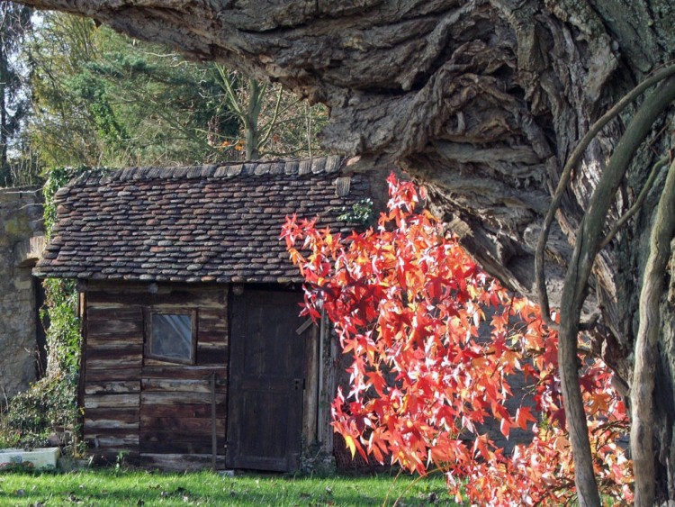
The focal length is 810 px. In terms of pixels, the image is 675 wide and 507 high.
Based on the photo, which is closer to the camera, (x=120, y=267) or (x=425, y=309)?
(x=425, y=309)

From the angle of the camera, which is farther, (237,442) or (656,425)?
(237,442)

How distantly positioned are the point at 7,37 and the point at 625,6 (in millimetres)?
5777

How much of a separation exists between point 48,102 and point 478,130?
80.8ft

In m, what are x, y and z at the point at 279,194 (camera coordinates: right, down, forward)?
(-0.87, -0.89, 12.09)

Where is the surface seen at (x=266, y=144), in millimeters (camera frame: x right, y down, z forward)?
(-1802, -2778, 20594)

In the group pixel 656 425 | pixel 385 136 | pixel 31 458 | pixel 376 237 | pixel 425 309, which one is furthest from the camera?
pixel 31 458

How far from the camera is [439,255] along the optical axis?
3.93 m

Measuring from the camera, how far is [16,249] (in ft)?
48.0

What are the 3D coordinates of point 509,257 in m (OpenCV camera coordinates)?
(0.54, 0.01, 2.55)

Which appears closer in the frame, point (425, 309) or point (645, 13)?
point (645, 13)

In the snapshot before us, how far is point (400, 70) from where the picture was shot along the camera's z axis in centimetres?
229

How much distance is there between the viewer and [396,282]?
13.4 ft

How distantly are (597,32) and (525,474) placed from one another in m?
2.38

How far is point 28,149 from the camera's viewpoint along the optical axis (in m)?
25.2

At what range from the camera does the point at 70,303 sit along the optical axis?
12.8m

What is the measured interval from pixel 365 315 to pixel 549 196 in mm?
1946

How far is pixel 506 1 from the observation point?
2.12 metres

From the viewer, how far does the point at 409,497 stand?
8641 mm

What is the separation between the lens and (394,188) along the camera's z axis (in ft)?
15.8

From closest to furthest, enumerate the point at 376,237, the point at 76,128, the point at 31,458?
the point at 376,237 < the point at 31,458 < the point at 76,128

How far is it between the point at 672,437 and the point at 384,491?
24.5 feet

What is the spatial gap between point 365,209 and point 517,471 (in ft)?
25.0
